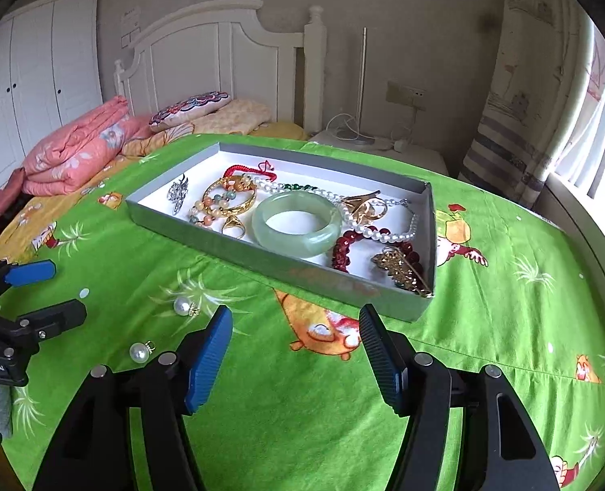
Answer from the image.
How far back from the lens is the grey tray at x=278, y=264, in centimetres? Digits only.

16.9

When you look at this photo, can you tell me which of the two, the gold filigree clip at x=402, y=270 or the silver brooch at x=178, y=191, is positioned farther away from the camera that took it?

silver brooch

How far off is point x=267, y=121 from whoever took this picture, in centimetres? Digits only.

102.4

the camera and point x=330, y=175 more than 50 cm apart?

No.

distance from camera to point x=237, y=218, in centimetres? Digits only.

23.1

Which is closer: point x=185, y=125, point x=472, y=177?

point x=472, y=177

